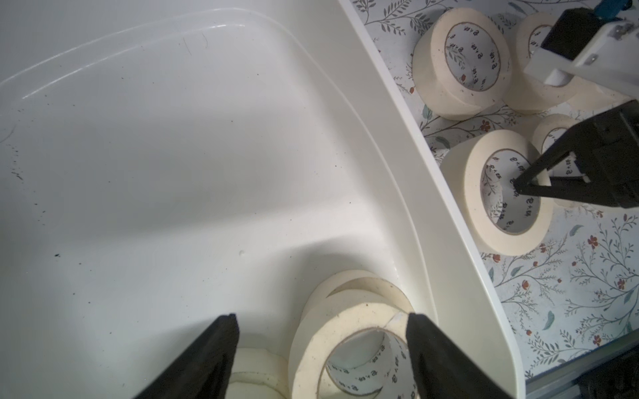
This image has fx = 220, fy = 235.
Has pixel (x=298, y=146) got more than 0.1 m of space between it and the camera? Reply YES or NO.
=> YES
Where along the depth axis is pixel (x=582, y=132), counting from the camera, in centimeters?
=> About 18.1 cm
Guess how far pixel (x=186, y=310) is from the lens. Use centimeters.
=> About 20.8 cm
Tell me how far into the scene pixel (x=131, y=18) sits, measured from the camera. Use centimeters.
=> About 19.8 cm
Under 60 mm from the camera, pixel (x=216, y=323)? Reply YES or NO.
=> NO
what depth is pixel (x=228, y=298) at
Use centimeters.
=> About 21.6 cm
